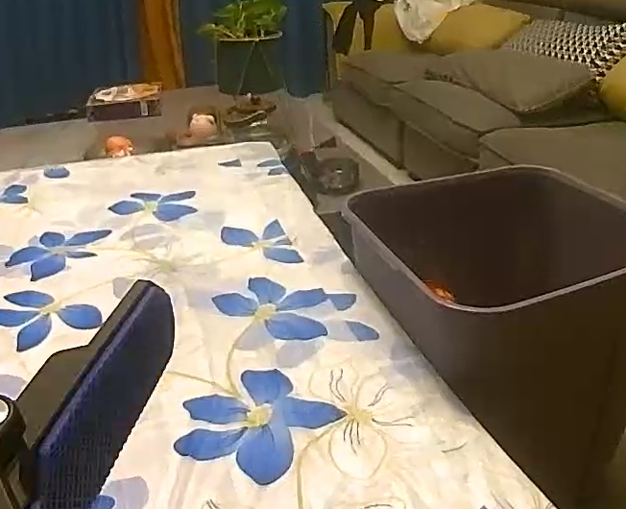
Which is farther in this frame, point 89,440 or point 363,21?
point 363,21

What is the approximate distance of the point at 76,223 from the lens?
63.1 centimetres

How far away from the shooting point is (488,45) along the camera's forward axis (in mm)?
2320

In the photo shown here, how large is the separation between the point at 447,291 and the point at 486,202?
10.1 centimetres

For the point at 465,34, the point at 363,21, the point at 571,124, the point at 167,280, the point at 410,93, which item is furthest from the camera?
the point at 363,21

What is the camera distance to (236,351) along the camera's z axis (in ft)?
1.444

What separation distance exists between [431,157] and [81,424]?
6.852 ft

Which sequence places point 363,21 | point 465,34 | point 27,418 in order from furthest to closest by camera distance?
point 363,21 → point 465,34 → point 27,418

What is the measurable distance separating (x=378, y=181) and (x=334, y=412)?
103.3cm

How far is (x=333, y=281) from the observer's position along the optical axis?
0.521 meters

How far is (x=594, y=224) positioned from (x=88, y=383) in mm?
519

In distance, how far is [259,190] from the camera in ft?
2.301

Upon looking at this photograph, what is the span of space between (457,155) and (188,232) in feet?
4.639

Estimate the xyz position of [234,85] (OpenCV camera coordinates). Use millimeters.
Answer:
(-215, -439, 1530)

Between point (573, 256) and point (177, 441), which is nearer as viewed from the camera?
point (177, 441)

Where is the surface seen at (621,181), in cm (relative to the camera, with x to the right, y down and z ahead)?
(75.7, -16.0, 131.8)

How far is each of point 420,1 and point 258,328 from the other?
2.675m

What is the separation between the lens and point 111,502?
0.312 metres

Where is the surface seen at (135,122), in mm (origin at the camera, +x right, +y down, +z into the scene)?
(-571, -393, 1799)

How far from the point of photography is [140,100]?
188.9 centimetres

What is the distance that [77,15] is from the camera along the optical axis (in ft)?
10.126

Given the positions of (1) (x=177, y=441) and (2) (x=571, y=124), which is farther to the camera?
(2) (x=571, y=124)

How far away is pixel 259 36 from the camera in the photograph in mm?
1529
